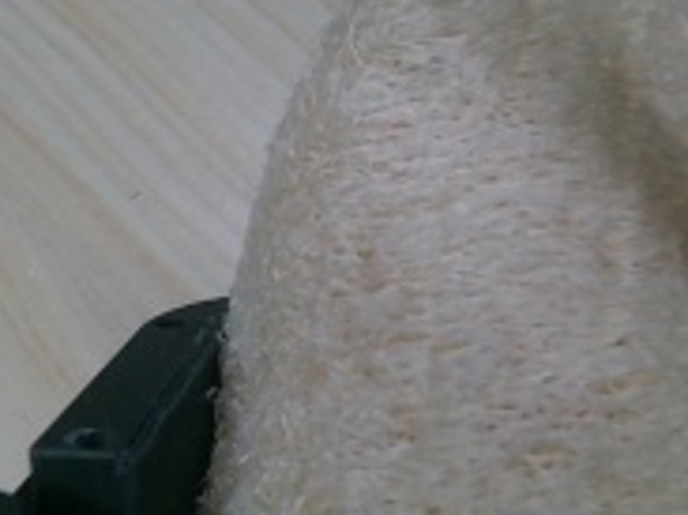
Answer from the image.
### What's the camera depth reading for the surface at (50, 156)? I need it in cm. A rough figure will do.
20 cm

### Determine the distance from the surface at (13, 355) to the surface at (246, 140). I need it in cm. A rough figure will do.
7 cm

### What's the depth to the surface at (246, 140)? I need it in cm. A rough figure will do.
20 cm

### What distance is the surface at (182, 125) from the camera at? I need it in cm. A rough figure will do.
20 cm

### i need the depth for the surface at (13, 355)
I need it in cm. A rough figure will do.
18 cm

